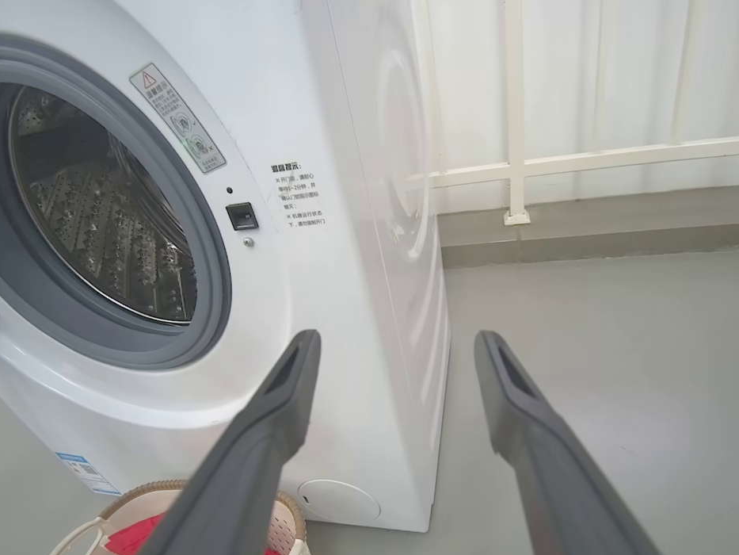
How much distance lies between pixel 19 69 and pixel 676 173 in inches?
53.42

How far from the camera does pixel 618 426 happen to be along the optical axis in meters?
0.59

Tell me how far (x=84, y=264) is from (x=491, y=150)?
0.95 m

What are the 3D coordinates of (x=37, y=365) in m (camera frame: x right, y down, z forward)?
(-0.429, 0.113, 0.497)

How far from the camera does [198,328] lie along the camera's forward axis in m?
0.40

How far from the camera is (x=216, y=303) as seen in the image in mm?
376

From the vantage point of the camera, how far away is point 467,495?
54.7 centimetres

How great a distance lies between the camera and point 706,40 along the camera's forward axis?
2.710 ft

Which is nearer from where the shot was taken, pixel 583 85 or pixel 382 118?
pixel 382 118

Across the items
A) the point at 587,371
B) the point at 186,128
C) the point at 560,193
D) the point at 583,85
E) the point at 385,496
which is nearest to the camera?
the point at 186,128

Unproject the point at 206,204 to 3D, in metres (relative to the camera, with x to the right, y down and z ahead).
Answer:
(-0.135, -0.060, 0.323)

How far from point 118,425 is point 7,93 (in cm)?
39.7

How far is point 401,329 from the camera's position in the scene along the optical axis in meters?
0.40

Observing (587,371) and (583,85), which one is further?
(583,85)

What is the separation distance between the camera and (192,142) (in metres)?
0.30

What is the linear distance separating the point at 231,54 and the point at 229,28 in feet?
0.05

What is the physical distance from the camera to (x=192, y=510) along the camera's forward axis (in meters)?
0.06

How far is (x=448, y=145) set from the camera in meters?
1.07

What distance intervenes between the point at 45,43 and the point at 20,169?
0.808 feet

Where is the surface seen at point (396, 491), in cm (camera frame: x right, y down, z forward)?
(3.0, 24.8, 44.3)

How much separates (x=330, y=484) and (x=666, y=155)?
3.490 feet

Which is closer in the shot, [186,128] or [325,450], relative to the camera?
[186,128]

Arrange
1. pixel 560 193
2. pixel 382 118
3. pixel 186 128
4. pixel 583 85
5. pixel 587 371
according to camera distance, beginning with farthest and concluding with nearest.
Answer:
1. pixel 560 193
2. pixel 583 85
3. pixel 587 371
4. pixel 382 118
5. pixel 186 128
